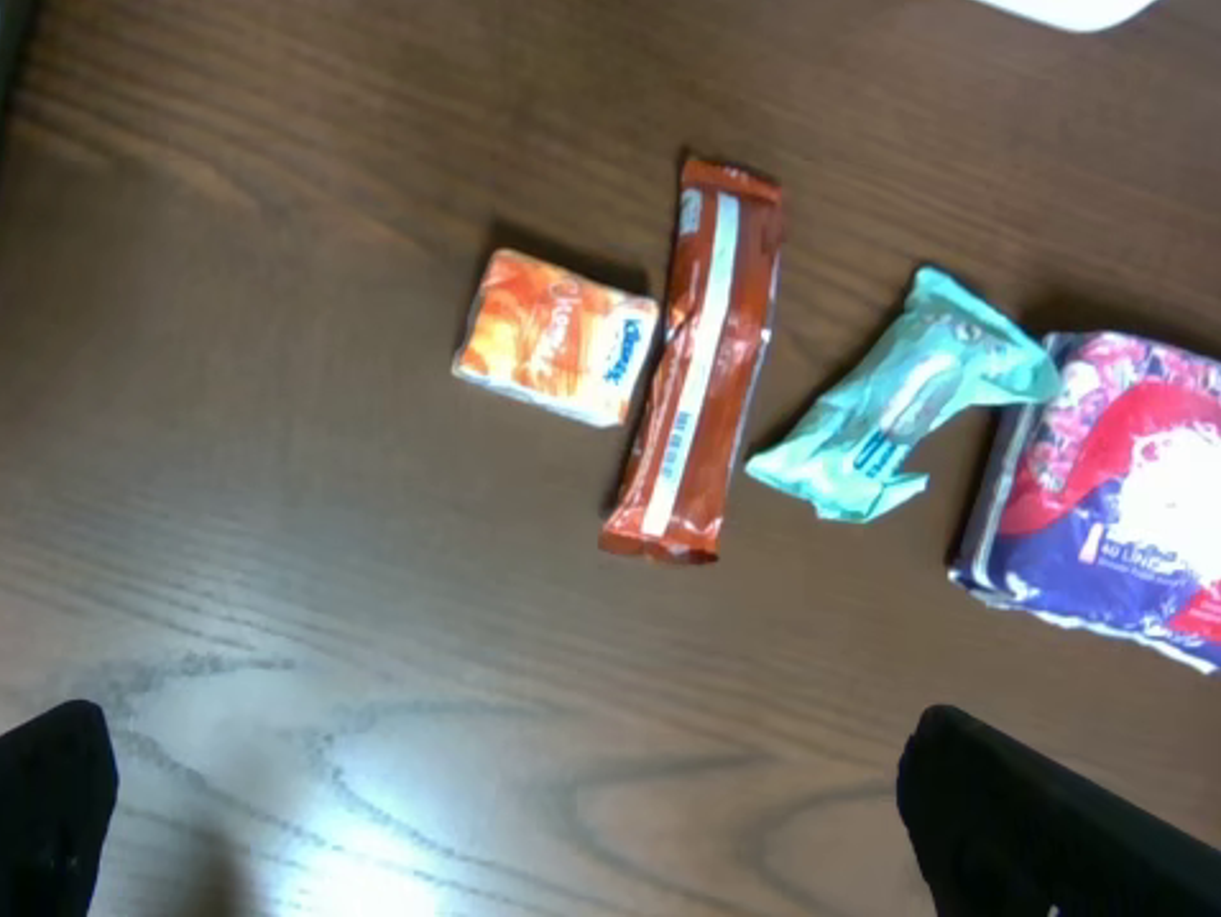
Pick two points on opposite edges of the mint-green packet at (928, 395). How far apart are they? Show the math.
True size ≈ 12.1 cm
Endpoints: (821, 517), (1001, 315)
Size in the image = √((1001 − 821)² + (517 − 315)²) = 271 px
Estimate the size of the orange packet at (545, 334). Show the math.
True size ≈ 7.3 cm
Endpoints: (474, 310), (643, 369)
Size in the image = √((643 − 474)² + (369 − 310)²) = 179 px
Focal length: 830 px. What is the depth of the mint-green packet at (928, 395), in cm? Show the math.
Distance from the camera = focal length × true size ÷ size in the image = 830 × 12.1 ÷ 271 = 37.1 cm
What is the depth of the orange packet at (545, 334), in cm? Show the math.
Distance from the camera = focal length × true size ÷ size in the image = 830 × 7.3 ÷ 179 = 33.8 cm
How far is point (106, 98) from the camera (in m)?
0.34
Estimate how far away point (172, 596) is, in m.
0.35
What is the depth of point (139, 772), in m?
0.35
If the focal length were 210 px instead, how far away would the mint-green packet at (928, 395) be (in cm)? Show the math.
Distance from the camera = focal length × true size ÷ size in the image = 210 × 12.1 ÷ 271 = 9.4 cm
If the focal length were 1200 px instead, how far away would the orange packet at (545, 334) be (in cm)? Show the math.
Distance from the camera = focal length × true size ÷ size in the image = 1200 × 7.3 ÷ 179 = 48.9 cm
